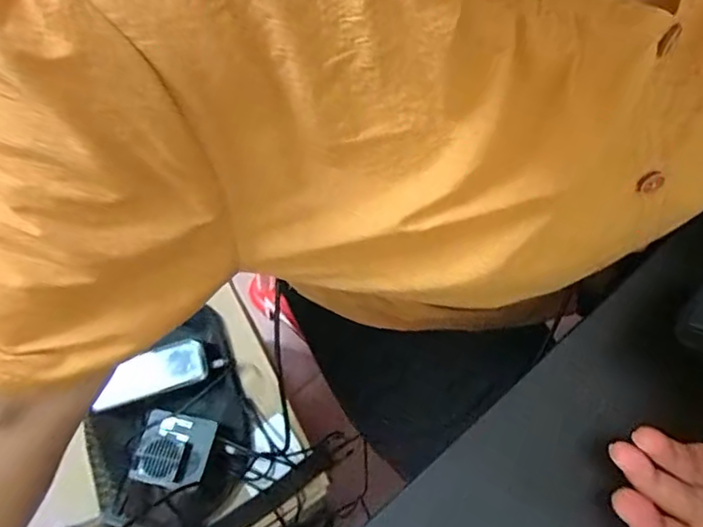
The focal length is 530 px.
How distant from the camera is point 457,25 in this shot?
0.561ft

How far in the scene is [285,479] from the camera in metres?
0.631

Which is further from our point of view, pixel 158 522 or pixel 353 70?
pixel 158 522

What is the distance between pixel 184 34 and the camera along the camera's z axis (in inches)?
6.39

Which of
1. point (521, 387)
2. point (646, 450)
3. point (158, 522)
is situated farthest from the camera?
point (158, 522)

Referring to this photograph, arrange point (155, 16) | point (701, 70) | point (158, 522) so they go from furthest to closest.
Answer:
1. point (158, 522)
2. point (701, 70)
3. point (155, 16)

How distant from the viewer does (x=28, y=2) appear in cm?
14.7

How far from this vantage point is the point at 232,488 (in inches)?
24.77

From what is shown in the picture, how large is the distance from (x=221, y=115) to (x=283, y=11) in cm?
4.3

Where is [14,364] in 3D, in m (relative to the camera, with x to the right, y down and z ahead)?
(-0.154, 0.045, 0.257)

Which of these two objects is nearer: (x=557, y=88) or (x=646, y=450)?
(x=557, y=88)

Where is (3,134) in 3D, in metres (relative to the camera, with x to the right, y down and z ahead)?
(-0.118, -0.044, 0.184)

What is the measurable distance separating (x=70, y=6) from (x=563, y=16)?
0.519 feet

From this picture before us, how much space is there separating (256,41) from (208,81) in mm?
21

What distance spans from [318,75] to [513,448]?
0.234 metres

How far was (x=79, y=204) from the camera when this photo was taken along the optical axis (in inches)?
7.94

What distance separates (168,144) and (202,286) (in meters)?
0.096

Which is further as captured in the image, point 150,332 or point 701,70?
point 150,332

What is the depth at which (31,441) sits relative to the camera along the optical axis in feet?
1.070

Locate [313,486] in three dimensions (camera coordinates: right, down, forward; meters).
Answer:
(-0.042, 0.250, 0.628)

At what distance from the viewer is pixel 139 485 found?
60.5 cm

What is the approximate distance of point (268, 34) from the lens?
0.172 meters

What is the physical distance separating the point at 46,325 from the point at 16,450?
0.118 meters
